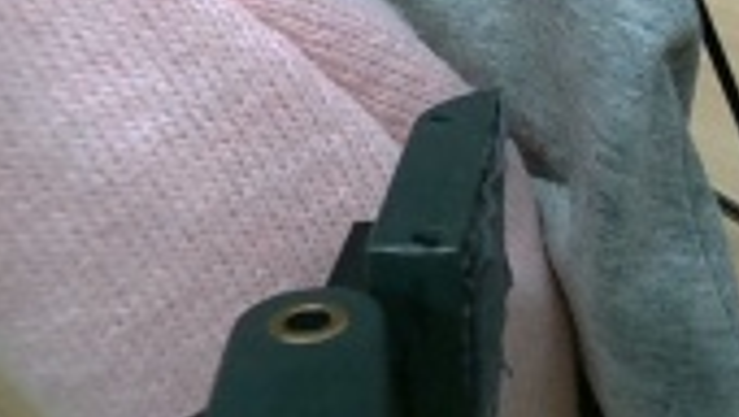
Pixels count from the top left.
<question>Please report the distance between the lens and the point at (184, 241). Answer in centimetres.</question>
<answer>11.1 centimetres</answer>
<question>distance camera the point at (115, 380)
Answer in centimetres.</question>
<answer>11.5 centimetres</answer>
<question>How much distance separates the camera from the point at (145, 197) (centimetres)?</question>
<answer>10.9 centimetres</answer>
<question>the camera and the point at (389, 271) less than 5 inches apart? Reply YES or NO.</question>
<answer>YES</answer>
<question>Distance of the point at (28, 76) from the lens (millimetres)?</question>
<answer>105 millimetres</answer>
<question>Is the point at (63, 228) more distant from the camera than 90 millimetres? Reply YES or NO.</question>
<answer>YES</answer>
